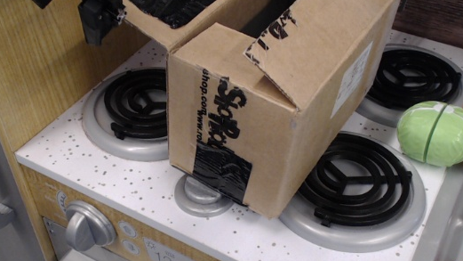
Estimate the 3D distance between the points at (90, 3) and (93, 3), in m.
0.002
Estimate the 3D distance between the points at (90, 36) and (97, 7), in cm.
4.0
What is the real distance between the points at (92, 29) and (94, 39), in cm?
1.5
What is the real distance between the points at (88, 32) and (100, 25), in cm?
2.0
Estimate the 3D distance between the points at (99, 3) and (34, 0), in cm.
7.9
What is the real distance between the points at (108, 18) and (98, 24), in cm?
0.8
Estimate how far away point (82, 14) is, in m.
0.365
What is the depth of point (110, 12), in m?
0.358
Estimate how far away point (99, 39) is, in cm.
38.8
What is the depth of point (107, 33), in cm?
40.3
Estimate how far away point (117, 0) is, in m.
0.344
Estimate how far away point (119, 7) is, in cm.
35.8
